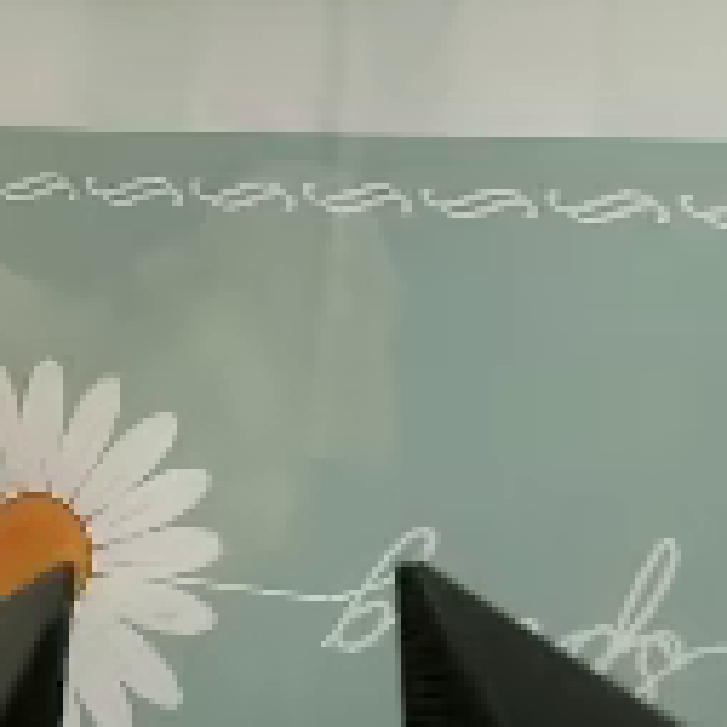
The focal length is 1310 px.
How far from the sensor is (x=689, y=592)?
0.359m

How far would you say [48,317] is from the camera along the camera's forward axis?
0.406 metres

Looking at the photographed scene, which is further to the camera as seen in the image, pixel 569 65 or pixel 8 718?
pixel 569 65

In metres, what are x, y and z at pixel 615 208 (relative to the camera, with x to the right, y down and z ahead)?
(0.069, -0.043, 0.373)

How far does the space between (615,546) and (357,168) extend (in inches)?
5.13

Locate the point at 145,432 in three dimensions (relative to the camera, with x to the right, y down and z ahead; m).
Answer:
(-0.066, 0.021, 0.395)

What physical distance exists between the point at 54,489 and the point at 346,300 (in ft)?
0.355

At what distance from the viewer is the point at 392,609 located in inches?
14.73

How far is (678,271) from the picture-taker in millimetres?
368

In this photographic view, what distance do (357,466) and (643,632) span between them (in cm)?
8.9

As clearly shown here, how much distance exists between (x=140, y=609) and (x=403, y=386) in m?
0.104

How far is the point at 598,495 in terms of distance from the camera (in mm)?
366

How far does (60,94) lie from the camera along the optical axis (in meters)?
0.414

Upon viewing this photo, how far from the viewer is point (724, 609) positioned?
35.6cm

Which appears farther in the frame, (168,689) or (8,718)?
(168,689)

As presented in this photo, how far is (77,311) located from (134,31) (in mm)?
91

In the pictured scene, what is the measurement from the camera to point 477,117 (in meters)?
0.384

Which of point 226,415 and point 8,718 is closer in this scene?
point 8,718

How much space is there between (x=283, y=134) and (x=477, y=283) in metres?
0.075

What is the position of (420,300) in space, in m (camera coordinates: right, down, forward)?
(0.016, -0.018, 0.382)

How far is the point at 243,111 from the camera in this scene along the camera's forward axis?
0.400 meters
